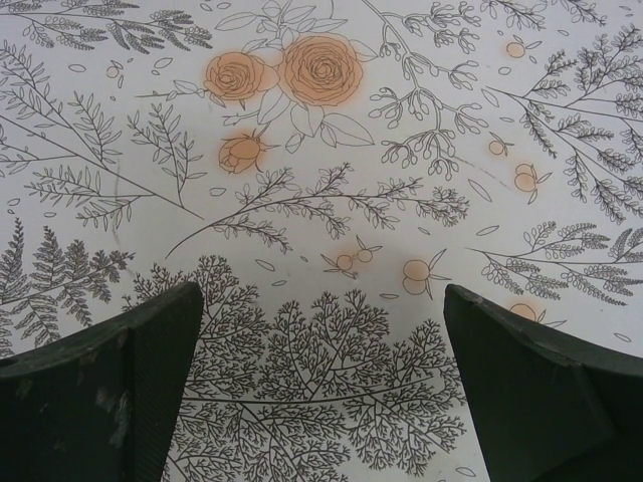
**Question:** Point column 571, row 308 and point column 311, row 33: distance in cm? Format: JSON
**Answer:** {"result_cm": 17.3}

**Question:** Can you tell how much farther the camera is from point column 571, row 308 than from point column 475, row 305 in cm? Format: JSON
**Answer:** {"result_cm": 5.0}

**Question:** Find the depth of point column 395, row 147. Give it in cm. Format: JSON
**Answer:** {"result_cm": 17.9}

